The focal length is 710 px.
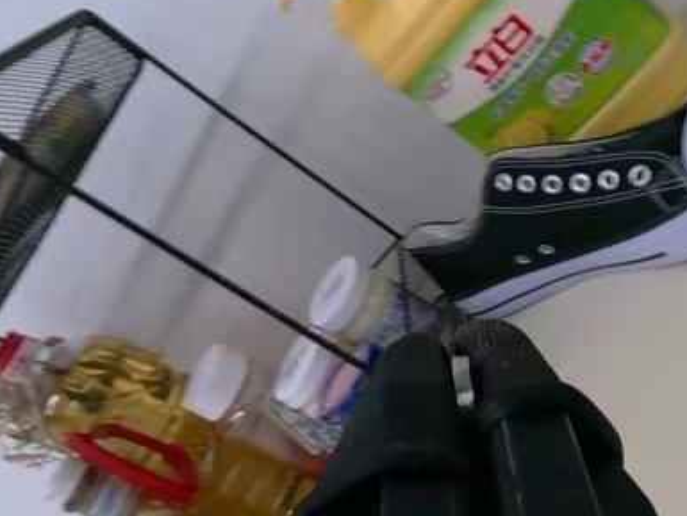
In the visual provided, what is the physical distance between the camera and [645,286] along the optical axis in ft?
1.251

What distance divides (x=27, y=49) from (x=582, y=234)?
13.23 inches

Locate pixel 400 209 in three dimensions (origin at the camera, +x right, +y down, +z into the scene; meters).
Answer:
(0.048, -0.039, 0.589)

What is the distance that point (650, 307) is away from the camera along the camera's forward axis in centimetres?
36.8

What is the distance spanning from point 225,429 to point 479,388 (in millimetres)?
440

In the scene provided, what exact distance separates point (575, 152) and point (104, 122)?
30.2cm

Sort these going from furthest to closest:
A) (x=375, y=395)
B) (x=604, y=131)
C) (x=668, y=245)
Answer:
(x=604, y=131) > (x=668, y=245) > (x=375, y=395)

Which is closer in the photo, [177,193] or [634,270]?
[634,270]

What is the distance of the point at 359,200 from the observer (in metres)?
0.589

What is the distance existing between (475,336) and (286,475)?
471 millimetres

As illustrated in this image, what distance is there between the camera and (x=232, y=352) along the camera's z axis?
507 millimetres

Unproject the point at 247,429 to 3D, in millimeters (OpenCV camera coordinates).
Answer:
(-66, 120, 491)

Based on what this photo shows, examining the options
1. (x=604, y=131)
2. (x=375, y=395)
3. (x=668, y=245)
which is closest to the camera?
(x=375, y=395)

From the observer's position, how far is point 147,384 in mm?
515

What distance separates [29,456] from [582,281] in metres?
0.479

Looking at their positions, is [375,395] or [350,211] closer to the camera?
[375,395]

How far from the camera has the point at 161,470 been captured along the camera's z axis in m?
0.514

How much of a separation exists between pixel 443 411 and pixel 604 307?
35.9 centimetres

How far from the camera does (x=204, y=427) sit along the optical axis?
0.517 m

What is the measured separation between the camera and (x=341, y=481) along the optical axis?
0.213 feet

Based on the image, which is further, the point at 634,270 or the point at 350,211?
the point at 350,211

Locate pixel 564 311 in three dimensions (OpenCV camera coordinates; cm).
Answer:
(13.6, 3.3, 42.8)

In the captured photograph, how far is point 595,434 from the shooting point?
69mm
